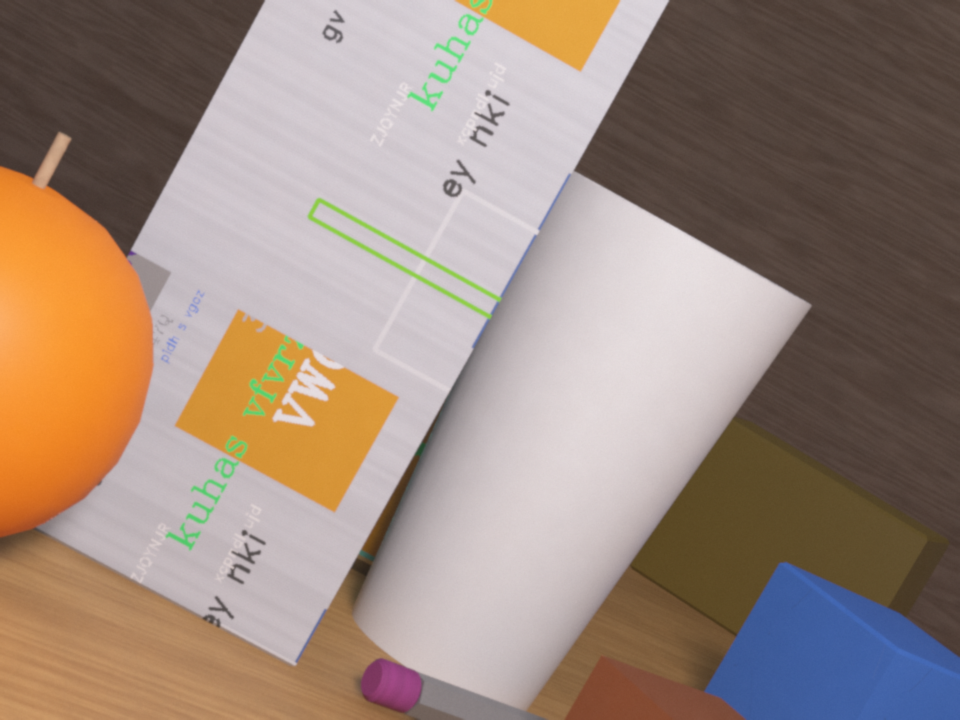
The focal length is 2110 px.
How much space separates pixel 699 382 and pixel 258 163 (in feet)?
0.36

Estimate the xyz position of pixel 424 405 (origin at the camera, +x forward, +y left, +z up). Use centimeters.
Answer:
(41.7, 1.1, -0.9)

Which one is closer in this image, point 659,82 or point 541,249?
point 541,249

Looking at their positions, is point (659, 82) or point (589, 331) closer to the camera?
point (589, 331)

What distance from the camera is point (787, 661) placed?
21.79 inches

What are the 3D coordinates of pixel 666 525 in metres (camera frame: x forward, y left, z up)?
(0.741, -0.066, -0.058)

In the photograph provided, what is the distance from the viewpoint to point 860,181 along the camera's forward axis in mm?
2969

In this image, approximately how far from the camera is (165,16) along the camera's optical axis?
3203 mm

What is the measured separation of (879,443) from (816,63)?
54.5 cm

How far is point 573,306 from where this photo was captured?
0.45m

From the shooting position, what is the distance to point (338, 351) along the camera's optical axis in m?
0.41

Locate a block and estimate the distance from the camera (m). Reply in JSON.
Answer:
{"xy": [775, 522], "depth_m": 0.726}

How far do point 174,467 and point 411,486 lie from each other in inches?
3.08

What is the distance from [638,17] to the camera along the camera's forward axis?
0.41 m

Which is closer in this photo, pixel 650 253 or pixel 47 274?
pixel 47 274

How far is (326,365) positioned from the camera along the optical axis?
1.362 feet

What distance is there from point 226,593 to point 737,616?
34.0cm

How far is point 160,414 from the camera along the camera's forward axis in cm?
41.6
